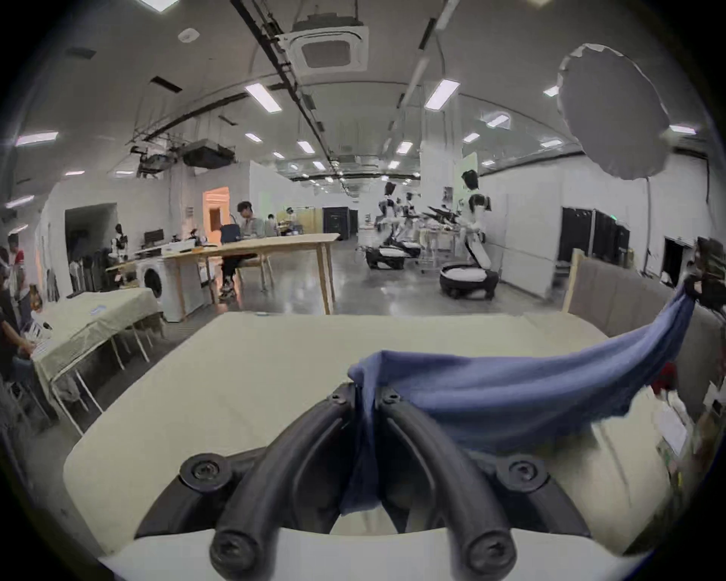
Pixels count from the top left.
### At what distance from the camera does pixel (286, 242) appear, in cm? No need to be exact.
162

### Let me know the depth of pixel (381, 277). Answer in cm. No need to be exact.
340

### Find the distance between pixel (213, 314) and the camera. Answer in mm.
2039

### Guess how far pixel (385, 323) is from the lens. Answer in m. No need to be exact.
0.92

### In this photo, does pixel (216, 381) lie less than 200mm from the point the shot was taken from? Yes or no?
no

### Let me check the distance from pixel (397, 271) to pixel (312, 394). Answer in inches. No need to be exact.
133

